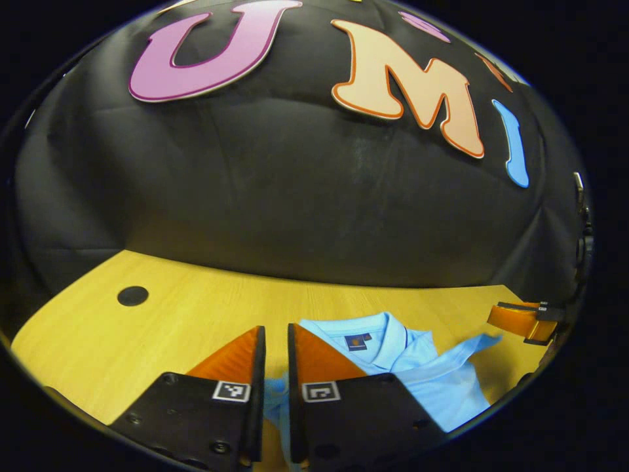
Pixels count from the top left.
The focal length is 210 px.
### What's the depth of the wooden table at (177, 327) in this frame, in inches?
7

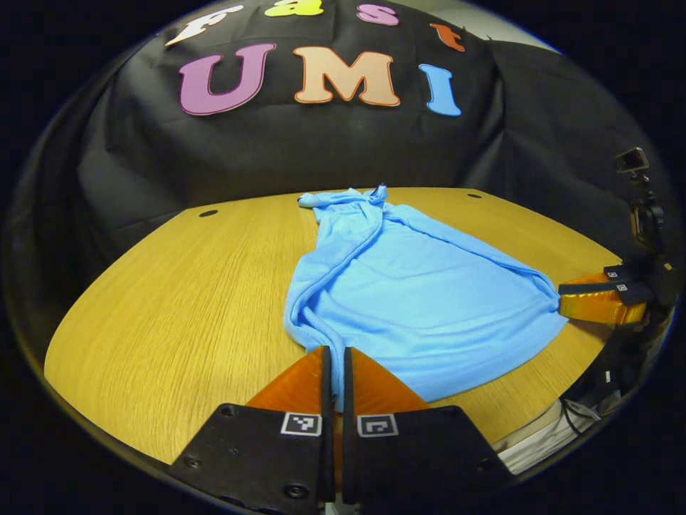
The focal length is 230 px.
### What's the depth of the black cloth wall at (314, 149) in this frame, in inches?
23

